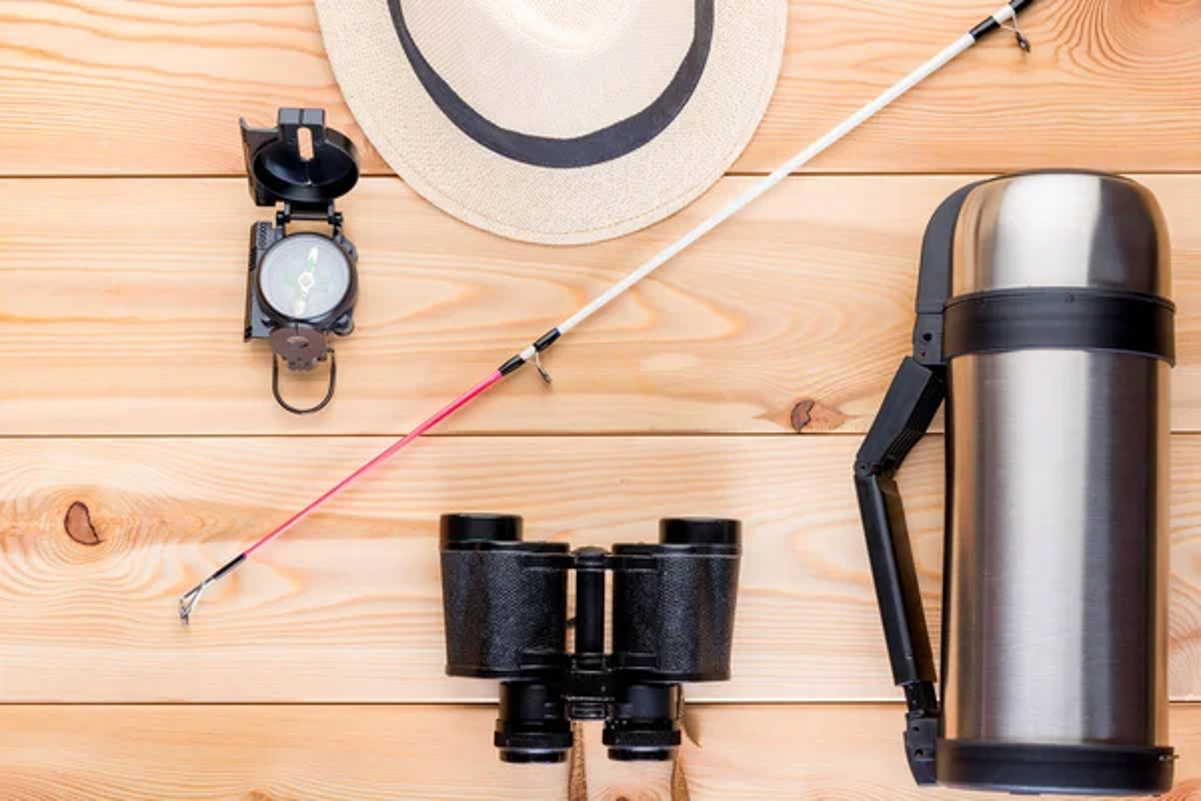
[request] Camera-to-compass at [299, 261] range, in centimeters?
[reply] about 113.7 cm
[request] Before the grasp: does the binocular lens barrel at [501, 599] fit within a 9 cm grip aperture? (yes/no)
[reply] yes
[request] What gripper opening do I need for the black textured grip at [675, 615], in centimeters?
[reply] about 6.2 cm
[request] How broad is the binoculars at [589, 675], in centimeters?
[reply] about 14.6 cm
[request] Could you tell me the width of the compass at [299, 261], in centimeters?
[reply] about 5.4 cm
